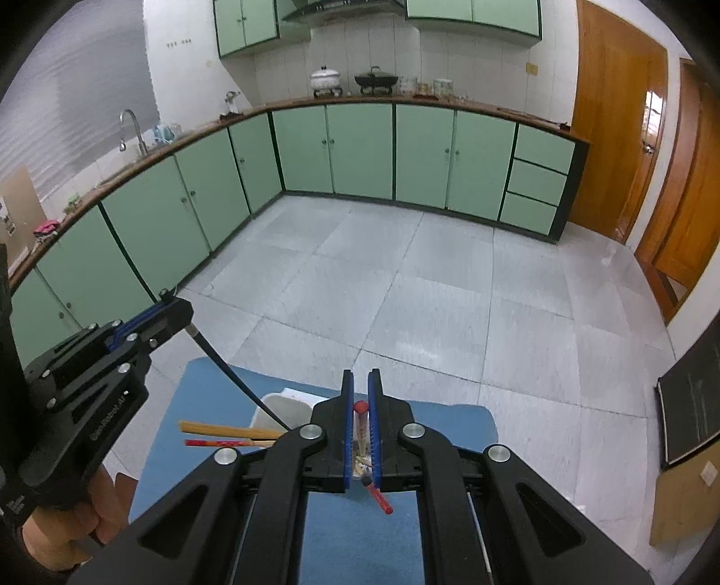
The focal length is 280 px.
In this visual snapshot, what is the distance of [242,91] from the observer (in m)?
1.767

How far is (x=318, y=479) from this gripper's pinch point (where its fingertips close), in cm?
6.6

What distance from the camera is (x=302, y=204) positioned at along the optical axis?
200.2 cm

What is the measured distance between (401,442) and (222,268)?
1703mm

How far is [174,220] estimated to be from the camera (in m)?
1.232

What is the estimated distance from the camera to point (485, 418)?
397 millimetres

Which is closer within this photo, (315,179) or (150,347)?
(150,347)

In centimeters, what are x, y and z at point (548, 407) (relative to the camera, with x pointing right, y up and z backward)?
(74.9, -40.1, -85.6)

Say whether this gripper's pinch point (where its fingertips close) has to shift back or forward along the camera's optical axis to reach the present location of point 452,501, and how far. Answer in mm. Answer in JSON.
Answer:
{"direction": "back", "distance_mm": 78}

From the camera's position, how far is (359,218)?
179.5cm

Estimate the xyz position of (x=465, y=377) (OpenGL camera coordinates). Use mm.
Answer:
(407, -274, -994)

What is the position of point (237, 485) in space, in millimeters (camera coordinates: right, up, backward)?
(-34, -50, -59)

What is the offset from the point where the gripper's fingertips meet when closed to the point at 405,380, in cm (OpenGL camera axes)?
(17.0, -24.0, -87.9)

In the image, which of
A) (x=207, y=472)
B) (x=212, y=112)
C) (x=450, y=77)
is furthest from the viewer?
(x=212, y=112)

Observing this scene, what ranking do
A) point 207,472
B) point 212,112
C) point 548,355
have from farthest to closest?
point 212,112, point 548,355, point 207,472

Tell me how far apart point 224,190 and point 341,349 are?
128.6 cm

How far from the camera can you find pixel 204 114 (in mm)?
1537

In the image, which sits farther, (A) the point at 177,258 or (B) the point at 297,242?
(B) the point at 297,242

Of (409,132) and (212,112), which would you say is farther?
(212,112)

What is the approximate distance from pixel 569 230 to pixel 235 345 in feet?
8.003

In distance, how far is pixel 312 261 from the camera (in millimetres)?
1511

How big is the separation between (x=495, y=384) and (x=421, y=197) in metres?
1.311

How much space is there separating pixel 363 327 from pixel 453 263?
2.097 ft

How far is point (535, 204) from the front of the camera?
1.410 m

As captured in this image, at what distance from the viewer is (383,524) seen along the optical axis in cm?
29.6

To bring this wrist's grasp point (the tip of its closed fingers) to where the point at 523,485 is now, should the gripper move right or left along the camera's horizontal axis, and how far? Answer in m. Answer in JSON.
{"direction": "right", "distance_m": 0.043}

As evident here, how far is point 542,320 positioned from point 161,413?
71.12 inches
